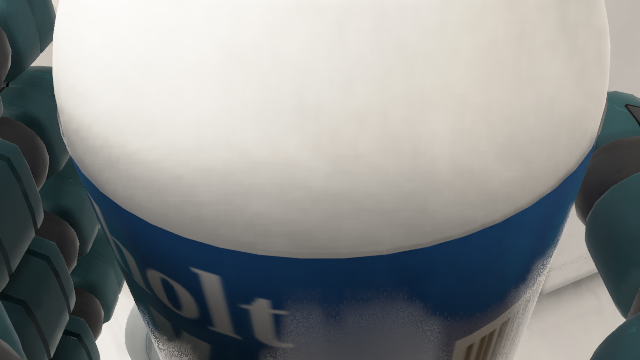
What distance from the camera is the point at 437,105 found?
0.064 metres

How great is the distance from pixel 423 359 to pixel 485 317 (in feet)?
0.038

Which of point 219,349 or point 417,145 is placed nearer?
point 417,145

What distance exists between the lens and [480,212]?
0.072 metres

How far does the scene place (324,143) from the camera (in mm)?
64

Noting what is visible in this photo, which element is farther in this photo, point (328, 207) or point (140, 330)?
point (140, 330)

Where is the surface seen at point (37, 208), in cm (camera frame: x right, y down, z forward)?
(-6.5, 0.7, 13.7)

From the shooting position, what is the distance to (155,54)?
0.217 ft

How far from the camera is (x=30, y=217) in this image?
0.133m

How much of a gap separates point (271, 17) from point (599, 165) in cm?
11.2

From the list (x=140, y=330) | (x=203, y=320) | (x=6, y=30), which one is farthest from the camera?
(x=140, y=330)

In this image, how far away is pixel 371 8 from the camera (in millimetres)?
60

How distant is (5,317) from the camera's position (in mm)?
64

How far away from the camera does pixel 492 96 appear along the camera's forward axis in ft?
0.217

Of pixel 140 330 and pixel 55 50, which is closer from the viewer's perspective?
pixel 55 50

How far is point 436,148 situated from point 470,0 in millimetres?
16

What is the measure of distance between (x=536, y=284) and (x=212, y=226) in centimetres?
5.8

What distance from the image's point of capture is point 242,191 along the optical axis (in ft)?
0.221

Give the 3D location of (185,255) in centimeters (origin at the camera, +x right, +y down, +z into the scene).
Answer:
(-1.7, 1.0, 7.7)

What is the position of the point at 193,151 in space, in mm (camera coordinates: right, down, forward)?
(-14, -3, 67)

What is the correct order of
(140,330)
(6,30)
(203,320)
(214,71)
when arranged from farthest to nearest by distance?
(140,330) → (6,30) → (203,320) → (214,71)
